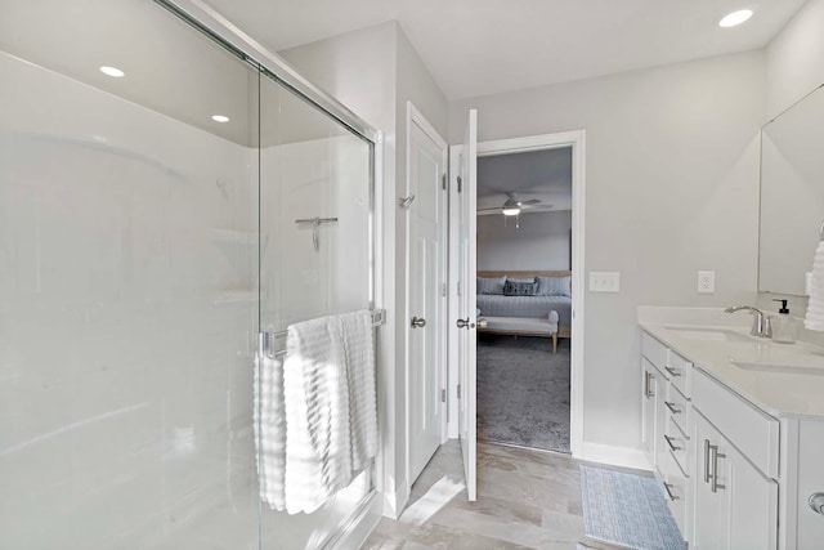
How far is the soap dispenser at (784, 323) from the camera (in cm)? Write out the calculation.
Edge pixels: (784, 298), (784, 343)
True span ≈ 21.0 cm
Span in the image = 343 - 298 = 45 px
Focal length ≈ 360 px
Depth = focal length × true span / span in the image = 360 × 21.0 / 45 = 168.0 cm
